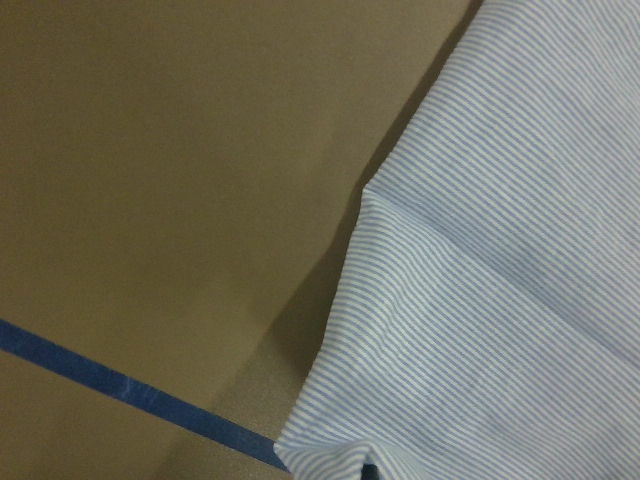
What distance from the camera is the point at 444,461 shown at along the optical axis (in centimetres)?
19.0

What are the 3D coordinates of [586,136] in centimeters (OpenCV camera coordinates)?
(10.7, -4.3, 18.7)

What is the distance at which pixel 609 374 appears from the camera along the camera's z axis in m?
0.201

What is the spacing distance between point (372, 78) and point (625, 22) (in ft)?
0.347

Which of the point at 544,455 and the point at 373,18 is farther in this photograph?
the point at 544,455

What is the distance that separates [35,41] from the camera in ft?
0.500

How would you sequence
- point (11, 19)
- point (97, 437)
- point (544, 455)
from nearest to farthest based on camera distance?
point (11, 19) → point (97, 437) → point (544, 455)

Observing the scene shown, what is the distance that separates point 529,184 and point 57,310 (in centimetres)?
18.3

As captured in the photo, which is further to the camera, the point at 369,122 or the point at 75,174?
the point at 369,122

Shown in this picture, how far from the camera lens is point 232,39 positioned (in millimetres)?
167

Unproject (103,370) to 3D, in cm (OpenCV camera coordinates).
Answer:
(-7.9, 4.7, 17.0)

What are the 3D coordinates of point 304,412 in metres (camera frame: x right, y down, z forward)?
(-0.006, 0.062, 0.169)

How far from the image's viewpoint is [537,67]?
177 mm

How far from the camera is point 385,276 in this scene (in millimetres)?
174

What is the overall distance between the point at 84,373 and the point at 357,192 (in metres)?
0.122

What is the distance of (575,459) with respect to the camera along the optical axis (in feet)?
0.666

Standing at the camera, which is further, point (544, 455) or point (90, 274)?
point (544, 455)

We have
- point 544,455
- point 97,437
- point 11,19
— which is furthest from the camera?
point 544,455

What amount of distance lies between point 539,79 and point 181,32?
13.4 centimetres

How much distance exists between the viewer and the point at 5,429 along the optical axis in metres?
0.164

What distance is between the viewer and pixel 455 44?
186mm

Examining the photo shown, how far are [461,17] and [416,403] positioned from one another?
0.504 feet

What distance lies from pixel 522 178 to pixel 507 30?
0.183 feet
